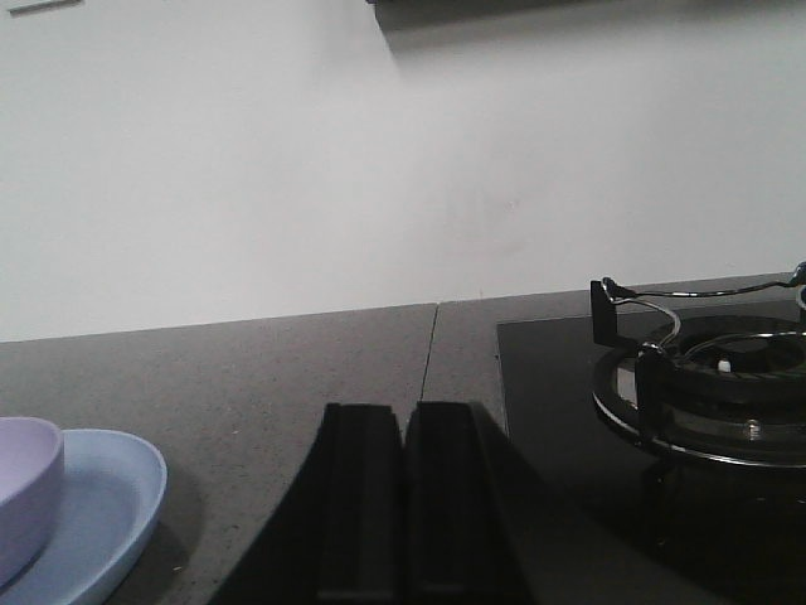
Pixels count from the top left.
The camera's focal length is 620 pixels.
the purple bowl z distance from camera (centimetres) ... 34.6
